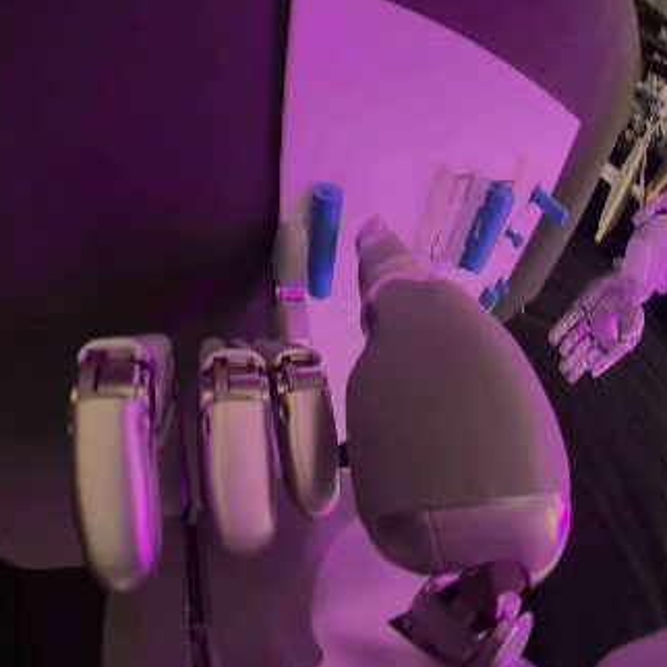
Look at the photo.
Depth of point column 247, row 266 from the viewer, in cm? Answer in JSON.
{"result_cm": 13.6}
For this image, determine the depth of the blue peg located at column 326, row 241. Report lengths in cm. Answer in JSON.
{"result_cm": 13.2}
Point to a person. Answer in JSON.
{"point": null}
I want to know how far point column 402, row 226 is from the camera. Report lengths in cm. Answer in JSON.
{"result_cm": 17.7}
